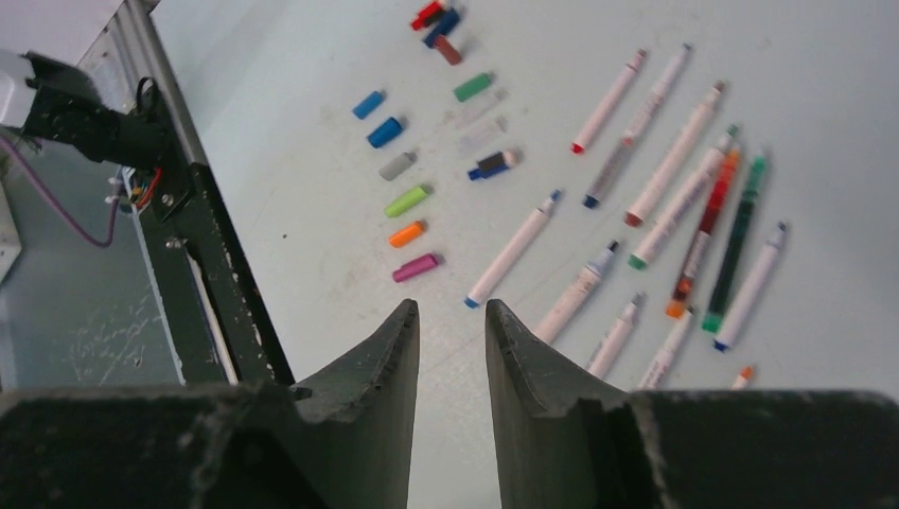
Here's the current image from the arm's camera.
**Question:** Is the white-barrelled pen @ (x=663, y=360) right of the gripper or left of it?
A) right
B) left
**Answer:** A

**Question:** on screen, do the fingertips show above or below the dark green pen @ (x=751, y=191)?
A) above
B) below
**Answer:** B

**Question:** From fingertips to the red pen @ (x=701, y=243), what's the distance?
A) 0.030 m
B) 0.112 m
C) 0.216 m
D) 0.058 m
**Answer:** C

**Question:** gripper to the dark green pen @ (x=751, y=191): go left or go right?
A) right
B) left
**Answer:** A

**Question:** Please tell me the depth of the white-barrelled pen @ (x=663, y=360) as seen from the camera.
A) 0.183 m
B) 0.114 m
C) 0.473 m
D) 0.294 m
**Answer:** D

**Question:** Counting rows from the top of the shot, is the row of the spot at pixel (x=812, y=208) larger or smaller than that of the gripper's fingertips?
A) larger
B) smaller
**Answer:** B

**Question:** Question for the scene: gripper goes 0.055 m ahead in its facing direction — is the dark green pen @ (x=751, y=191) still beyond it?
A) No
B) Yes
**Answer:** B

